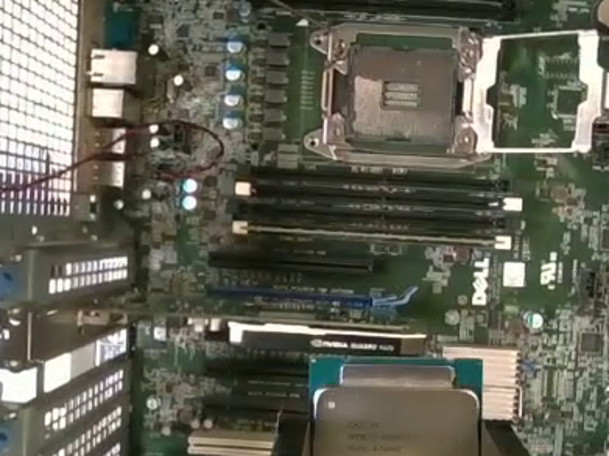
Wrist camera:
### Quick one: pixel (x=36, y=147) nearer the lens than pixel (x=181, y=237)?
Yes

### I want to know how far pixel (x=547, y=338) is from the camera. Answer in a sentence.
The camera's distance to pixel (x=547, y=338) comes out to 33.2 cm.

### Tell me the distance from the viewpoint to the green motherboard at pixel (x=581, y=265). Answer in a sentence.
The green motherboard at pixel (x=581, y=265) sits 33.1 cm from the camera.

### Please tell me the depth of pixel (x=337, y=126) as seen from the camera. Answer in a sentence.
From the viewpoint of this photo, pixel (x=337, y=126) is 34.0 cm away.

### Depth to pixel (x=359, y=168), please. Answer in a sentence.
Along the camera's viewing axis, pixel (x=359, y=168) is 34.1 cm out.

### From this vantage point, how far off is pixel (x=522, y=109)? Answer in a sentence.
Looking through the camera, pixel (x=522, y=109) is about 33.3 cm away.

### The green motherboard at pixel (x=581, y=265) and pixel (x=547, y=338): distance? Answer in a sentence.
Going straight from the green motherboard at pixel (x=581, y=265) to pixel (x=547, y=338) covers 4.5 cm.

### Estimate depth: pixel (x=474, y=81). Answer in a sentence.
From the viewpoint of this photo, pixel (x=474, y=81) is 32.8 cm away.

